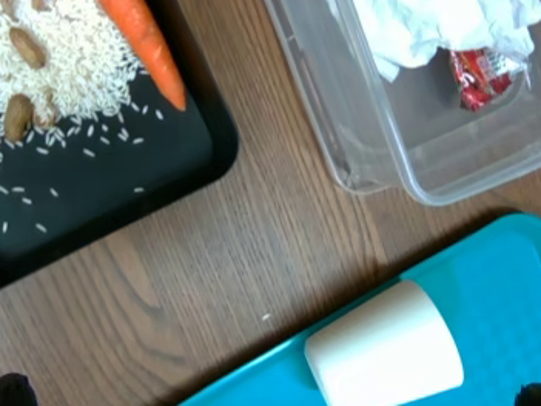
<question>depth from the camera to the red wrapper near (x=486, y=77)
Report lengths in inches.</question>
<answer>About 13.6 inches</answer>
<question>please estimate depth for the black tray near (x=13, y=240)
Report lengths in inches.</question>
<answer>About 12.0 inches</answer>
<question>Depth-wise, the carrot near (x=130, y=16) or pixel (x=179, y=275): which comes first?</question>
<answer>The carrot near (x=130, y=16)</answer>
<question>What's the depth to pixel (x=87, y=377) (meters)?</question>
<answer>About 0.324 meters</answer>
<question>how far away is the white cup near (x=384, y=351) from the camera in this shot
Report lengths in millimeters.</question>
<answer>About 315 millimeters</answer>
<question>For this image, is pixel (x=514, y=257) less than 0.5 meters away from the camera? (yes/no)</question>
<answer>Yes</answer>
